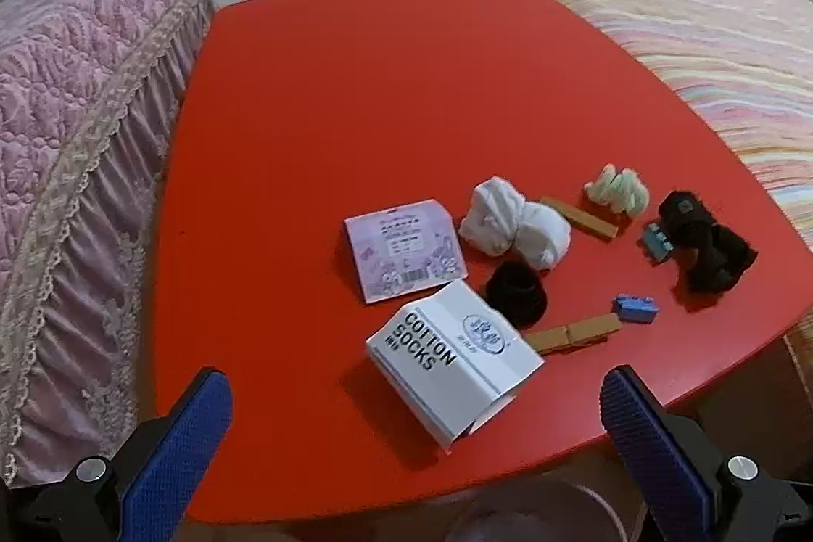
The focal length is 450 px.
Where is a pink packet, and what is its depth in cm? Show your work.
Position in the image: (404, 249)
Endpoints: (355, 263), (456, 236)
Size in pixels = √((456 − 355)² + (263 − 236)²) = 105 px
True size ≈ 6.4 cm
Depth = focal length × true size ÷ size in pixels = 450 × 6.4 ÷ 105 = 27.4 cm
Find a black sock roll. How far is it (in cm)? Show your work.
Position in the image: (518, 292)
Endpoints: (493, 271), (543, 315)
Size in pixels = √((543 − 493)² + (315 − 271)²) = 67 px
True size ≈ 4.0 cm
Depth = focal length × true size ÷ size in pixels = 450 × 4.0 ÷ 67 = 26.9 cm
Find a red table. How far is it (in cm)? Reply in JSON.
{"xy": [382, 107], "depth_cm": 39.4}
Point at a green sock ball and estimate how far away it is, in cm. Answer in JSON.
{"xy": [616, 188], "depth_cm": 29.2}
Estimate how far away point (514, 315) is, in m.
0.251
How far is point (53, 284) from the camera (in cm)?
26.3
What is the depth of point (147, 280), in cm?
41.1
